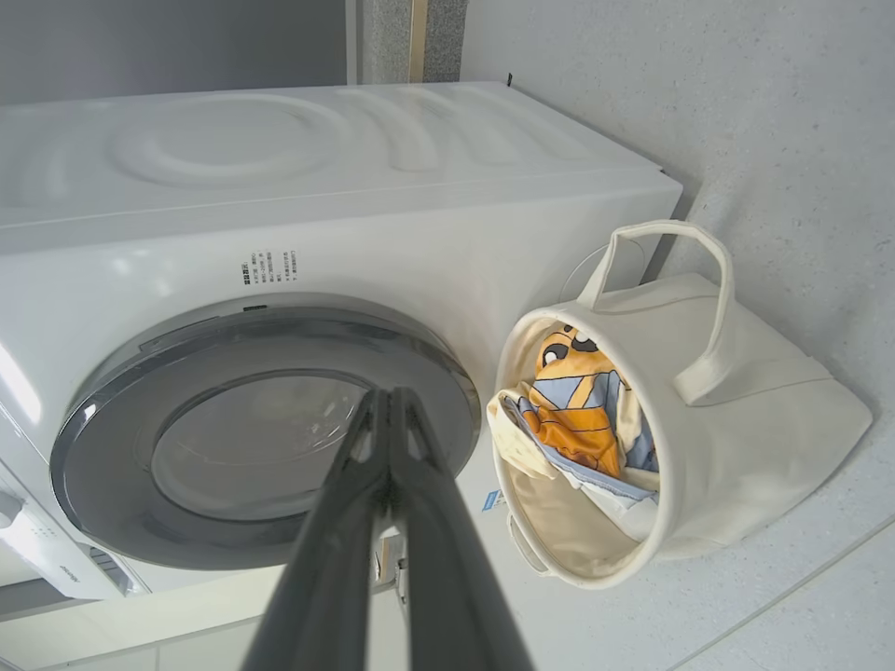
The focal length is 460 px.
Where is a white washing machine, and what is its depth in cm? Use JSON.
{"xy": [117, 290], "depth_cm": 41.3}
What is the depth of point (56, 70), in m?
1.09
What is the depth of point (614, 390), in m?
0.46
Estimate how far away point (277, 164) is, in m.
0.49
